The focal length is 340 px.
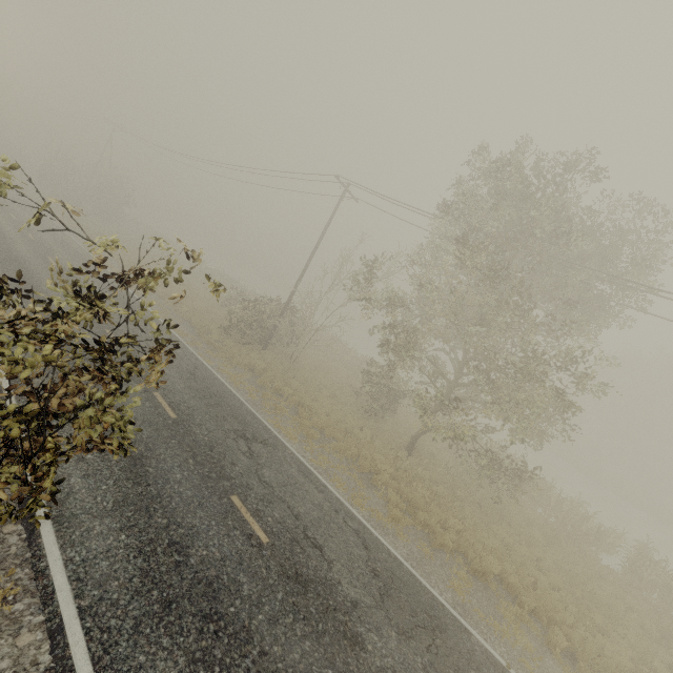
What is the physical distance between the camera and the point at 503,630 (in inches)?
348

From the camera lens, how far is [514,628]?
9.02 metres

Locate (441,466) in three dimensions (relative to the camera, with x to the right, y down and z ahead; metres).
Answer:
(5.30, 6.57, 17.03)

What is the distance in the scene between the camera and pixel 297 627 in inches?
245

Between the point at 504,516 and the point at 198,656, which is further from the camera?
the point at 504,516

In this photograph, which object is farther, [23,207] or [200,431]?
[23,207]

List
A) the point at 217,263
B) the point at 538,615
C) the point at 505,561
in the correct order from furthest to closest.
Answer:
the point at 217,263
the point at 505,561
the point at 538,615

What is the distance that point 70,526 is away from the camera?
6145 millimetres

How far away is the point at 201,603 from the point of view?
231 inches

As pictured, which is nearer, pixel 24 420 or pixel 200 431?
pixel 24 420

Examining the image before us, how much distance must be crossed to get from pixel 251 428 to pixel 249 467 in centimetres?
238

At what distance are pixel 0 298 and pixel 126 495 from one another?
5.32m

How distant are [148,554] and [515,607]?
33.3 ft

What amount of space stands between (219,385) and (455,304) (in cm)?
1031

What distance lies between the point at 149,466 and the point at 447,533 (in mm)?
9681

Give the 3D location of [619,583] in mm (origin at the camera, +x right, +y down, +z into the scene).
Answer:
(12271, 10677, 14570)

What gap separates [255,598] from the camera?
6.36 metres

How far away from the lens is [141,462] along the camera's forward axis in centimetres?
824

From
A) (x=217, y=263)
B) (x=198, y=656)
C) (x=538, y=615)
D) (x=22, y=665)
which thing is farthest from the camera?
(x=217, y=263)

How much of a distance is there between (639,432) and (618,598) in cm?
3225

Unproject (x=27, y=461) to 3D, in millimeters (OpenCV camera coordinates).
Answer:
(-3332, 1345, 3633)

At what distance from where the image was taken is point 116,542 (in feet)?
20.4
